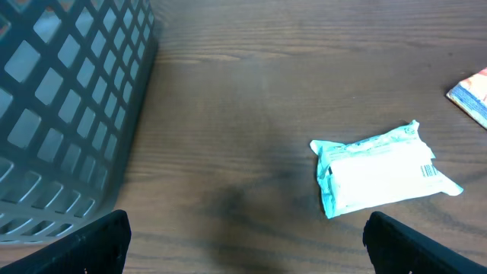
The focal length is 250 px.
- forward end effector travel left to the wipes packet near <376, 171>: 12.9cm
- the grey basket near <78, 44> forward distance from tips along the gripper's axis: 14.1cm
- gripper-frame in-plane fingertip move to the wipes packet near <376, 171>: 12.7cm to the right and 6.3cm down
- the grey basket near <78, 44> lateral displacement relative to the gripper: 13.5cm to the left
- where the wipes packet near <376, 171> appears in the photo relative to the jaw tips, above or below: above
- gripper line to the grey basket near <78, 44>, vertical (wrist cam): 5.2cm up
